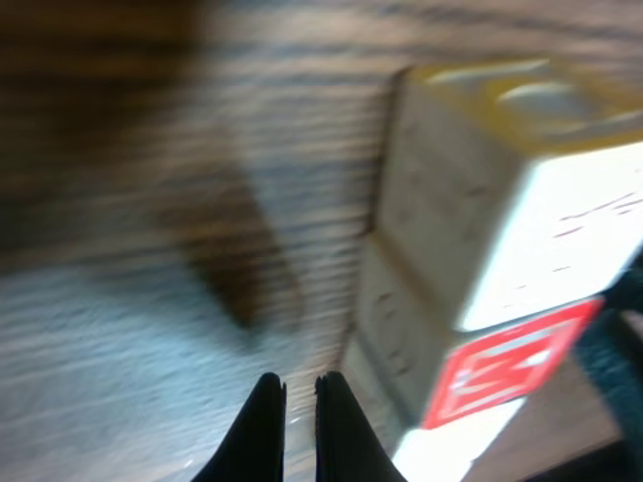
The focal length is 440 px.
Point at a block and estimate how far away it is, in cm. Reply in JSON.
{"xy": [543, 162], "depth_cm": 4.7}
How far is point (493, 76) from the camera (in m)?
0.066
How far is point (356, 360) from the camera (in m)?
0.107
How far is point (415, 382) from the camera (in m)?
0.080
